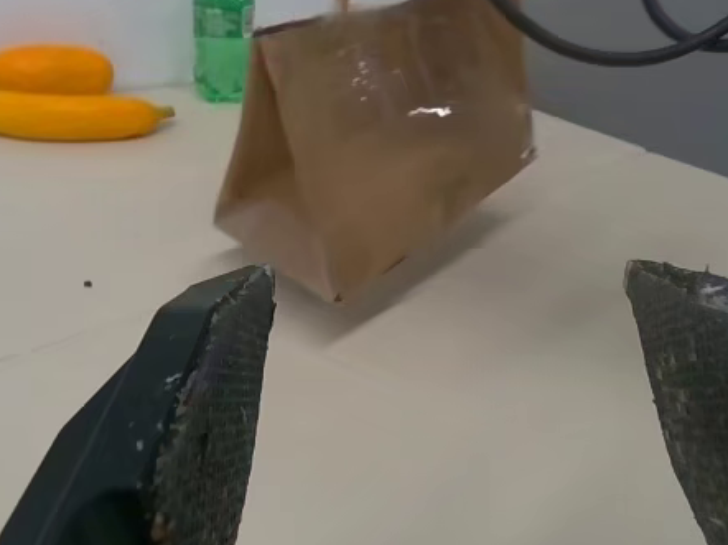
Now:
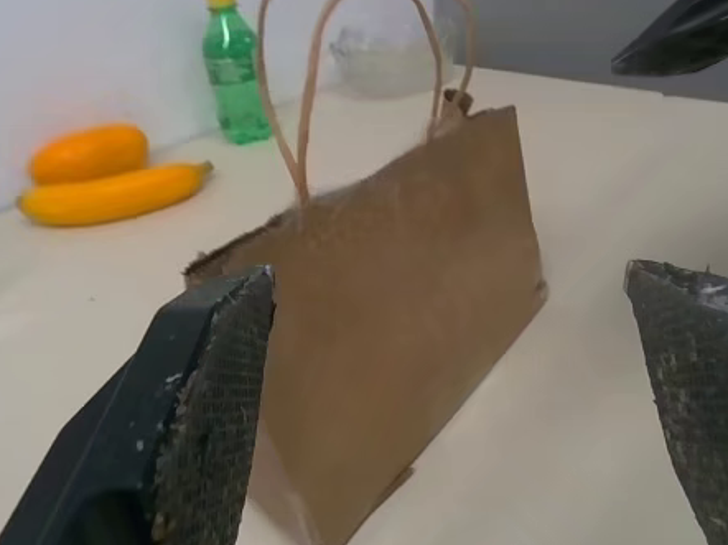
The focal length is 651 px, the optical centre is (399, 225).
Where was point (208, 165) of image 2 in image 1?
[169, 111]
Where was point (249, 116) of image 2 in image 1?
[227, 76]
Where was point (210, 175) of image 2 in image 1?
[168, 121]
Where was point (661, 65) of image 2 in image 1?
moved
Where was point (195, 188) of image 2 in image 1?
[148, 129]
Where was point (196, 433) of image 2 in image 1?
on the gripper
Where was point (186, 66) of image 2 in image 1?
[174, 10]
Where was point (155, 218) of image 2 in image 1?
[97, 148]
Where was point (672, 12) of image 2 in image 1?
moved
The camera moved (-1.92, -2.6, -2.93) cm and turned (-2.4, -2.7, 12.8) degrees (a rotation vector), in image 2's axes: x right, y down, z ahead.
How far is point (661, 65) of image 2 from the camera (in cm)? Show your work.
Same point in image 1: it moved, so can't triangulate
Depth by eye ≈ 19.5 cm
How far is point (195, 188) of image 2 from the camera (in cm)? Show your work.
Same point in image 1: (148, 129)
Lens distortion: small
Without the rotation = (148, 129) rotated by (2.4, 2.7, -12.8) degrees = (163, 157)
Parallax in x = 163 − 195 = -32 px
Pixels from centre = 163 − 399 = -236 px
Depth = (focal length × move right − pixels from centre × move ahead) / parallax = (651 × (-1.92) − (-236) × (-2.93)) / (-32) = (-1249.92 − 691.48) / (-32) = -1941.4 / (-32) = 60.7 cm
